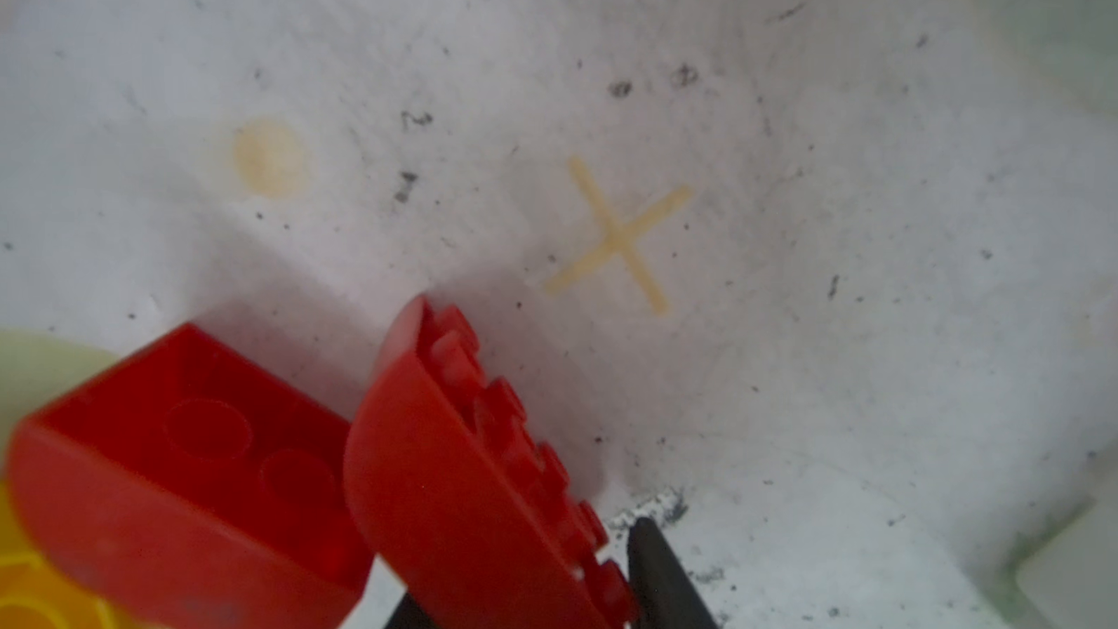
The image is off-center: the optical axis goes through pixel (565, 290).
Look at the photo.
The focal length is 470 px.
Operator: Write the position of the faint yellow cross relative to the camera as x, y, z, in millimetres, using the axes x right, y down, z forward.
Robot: (12, -7, 90)
